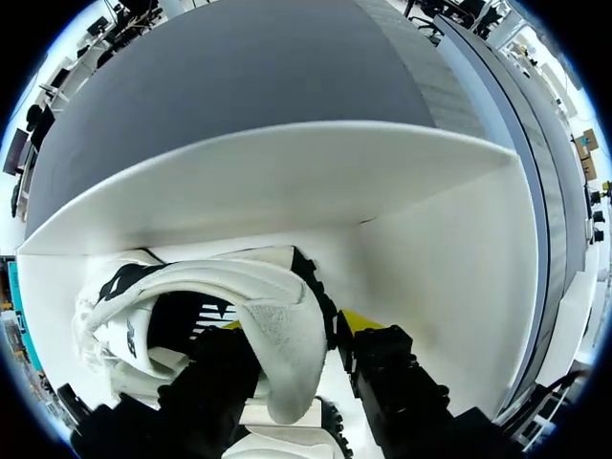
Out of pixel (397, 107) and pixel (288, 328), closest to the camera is pixel (288, 328).
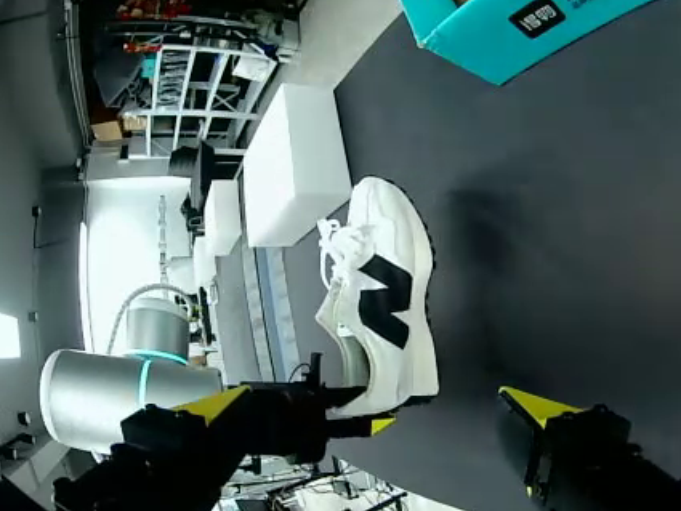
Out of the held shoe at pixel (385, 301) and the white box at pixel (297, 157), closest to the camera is the held shoe.
